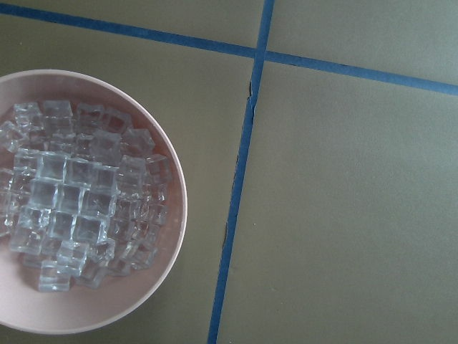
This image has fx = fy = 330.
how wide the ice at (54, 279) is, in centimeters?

Around 2.7 cm.

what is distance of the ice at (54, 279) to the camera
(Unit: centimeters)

Around 29.8 cm.

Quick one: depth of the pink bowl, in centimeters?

Around 28.4 cm.

